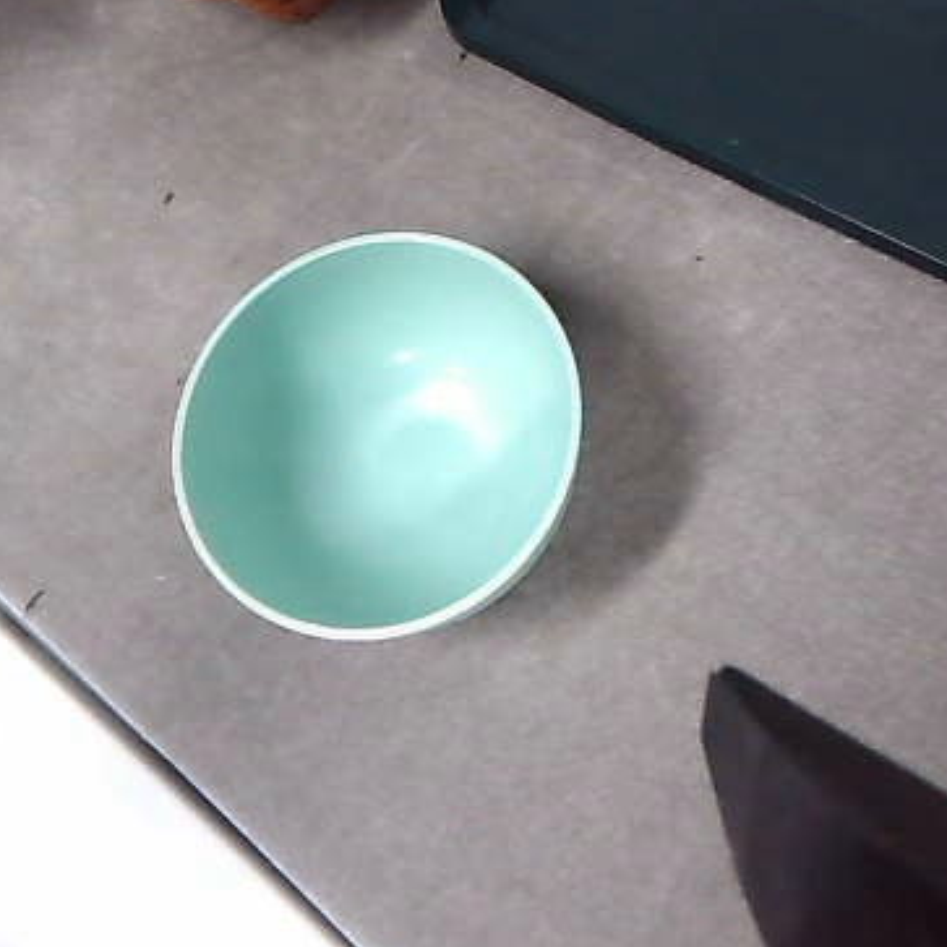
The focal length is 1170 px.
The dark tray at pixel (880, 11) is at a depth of 37.7 centimeters.
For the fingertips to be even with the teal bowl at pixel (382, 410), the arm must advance 25.8 centimeters.
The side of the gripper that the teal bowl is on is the right.
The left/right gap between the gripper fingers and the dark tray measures 17.1 centimeters to the right.
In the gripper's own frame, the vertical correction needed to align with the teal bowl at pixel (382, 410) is 6.3 centimeters down.
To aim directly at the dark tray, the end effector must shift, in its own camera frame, up.
